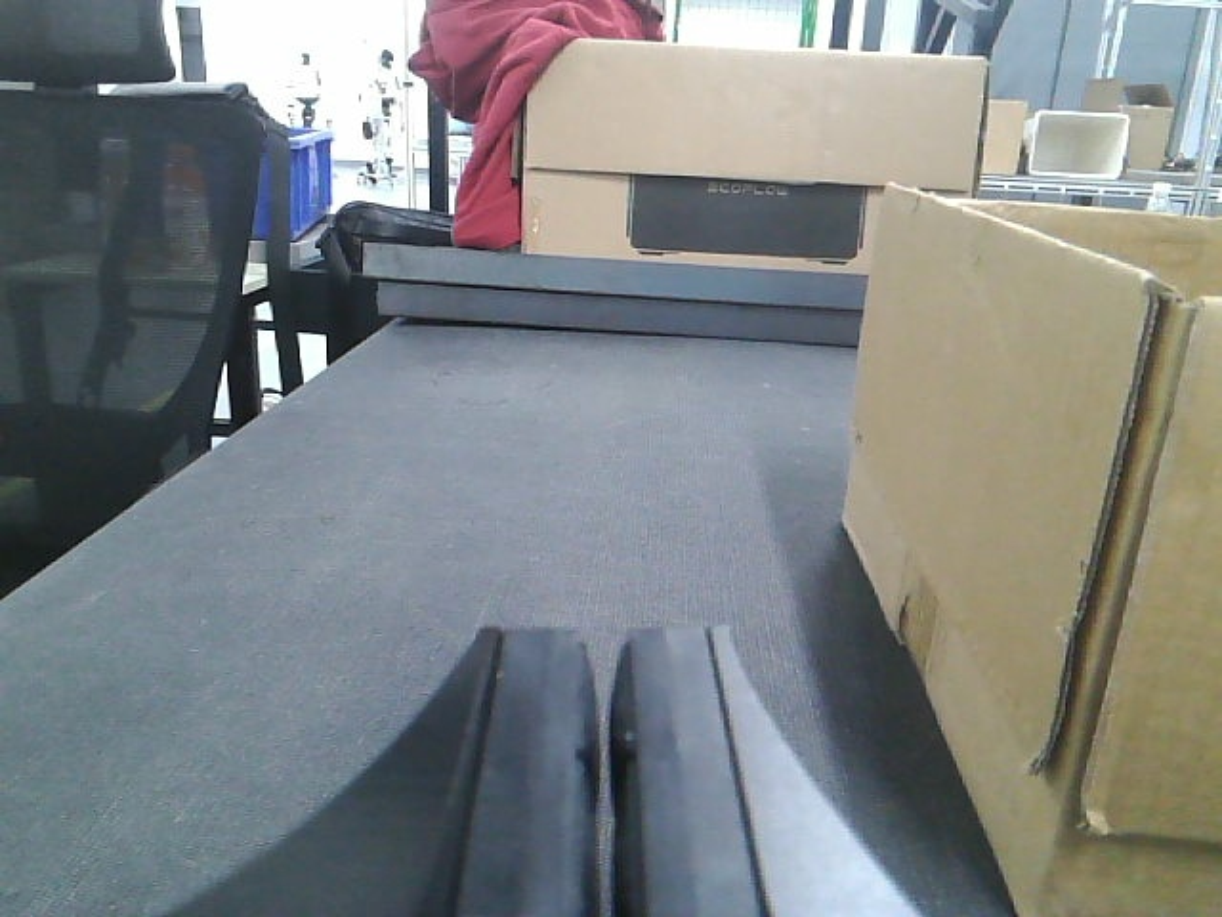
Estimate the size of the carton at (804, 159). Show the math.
Actual span ≈ 45.5 cm
Edges: (523, 146), (975, 168)
Span in the image = √((975 − 523)² + (168 − 146)²) = 453 px
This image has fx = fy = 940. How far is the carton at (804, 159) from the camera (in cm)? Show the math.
Depth = focal length × actual span / span in the image = 940 × 45.5 / 453 = 94.4 cm
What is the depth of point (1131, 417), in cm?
23.7
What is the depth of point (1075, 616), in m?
0.260
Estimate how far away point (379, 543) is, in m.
0.514
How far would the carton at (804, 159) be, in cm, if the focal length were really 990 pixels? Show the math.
Depth = focal length × actual span / span in the image = 990 × 45.5 / 453 = 99.4 cm
